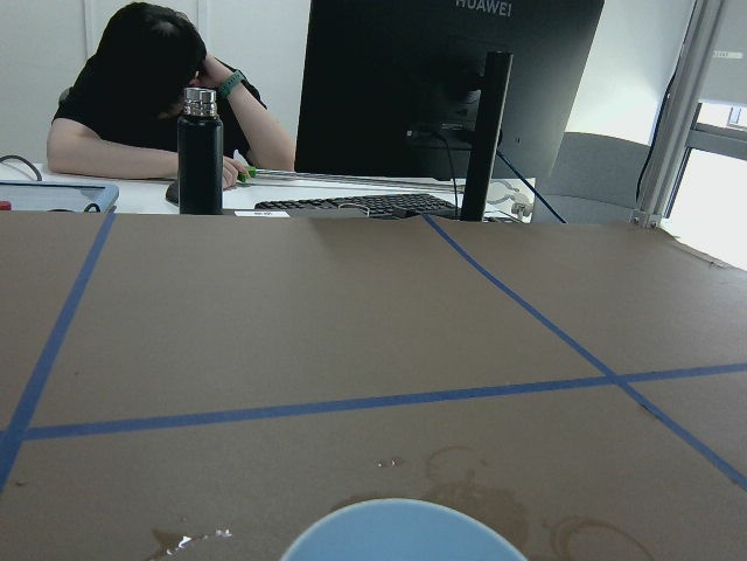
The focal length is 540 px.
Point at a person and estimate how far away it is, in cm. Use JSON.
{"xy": [153, 94], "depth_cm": 115.4}
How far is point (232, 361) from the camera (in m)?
0.377
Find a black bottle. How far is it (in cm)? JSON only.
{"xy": [200, 152], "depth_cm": 86.0}
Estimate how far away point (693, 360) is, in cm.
46.1
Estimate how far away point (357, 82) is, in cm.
77.4
